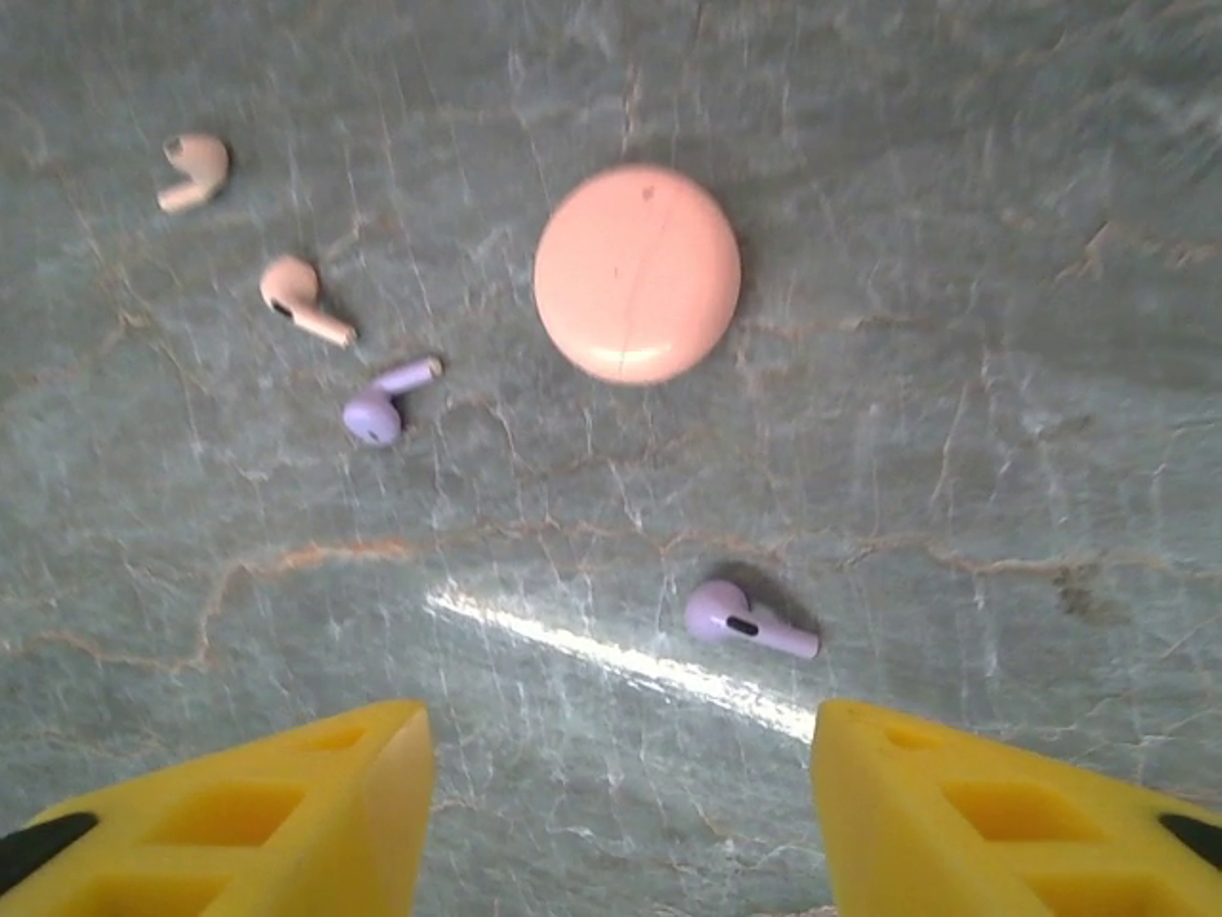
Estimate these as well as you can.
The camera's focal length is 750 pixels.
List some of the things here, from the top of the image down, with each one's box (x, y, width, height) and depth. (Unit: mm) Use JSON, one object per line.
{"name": "pink wireless earbud", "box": [158, 134, 71, 78], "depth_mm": 222}
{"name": "pink round case", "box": [535, 164, 206, 220], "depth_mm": 165}
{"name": "pink wireless earbud", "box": [260, 256, 97, 92], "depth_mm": 217}
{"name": "purple wireless earbud", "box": [342, 357, 101, 90], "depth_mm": 211}
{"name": "purple wireless earbud", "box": [685, 581, 136, 78], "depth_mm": 178}

